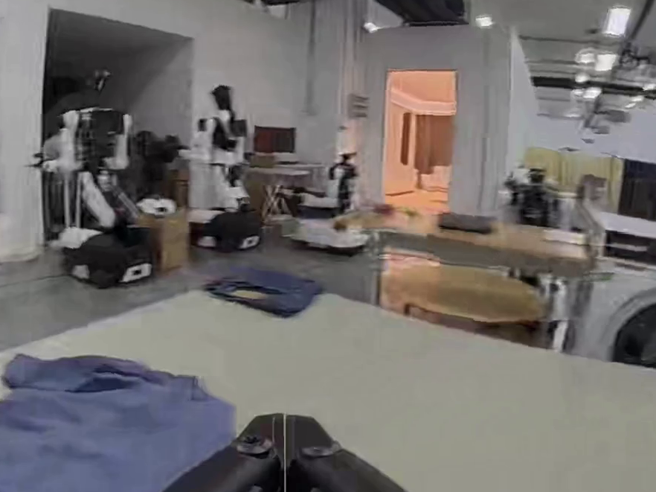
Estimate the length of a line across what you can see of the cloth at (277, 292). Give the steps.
True size ≈ 26.4 cm
Opposite edges: (220, 278), (312, 302)
Size in pixels = √((312 - 220)² + (302 - 278)²) = 95 px
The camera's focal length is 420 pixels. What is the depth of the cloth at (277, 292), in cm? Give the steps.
Depth = focal length · true size / size in pixels = 420 · 26.4 / 95 = 116.7 cm
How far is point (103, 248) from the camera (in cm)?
261.8
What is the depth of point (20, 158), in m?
3.39
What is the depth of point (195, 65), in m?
4.82
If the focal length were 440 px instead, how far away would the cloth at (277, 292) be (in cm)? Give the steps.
Depth = focal length · true size / size in pixels = 440 · 26.4 / 95 = 122.3 cm
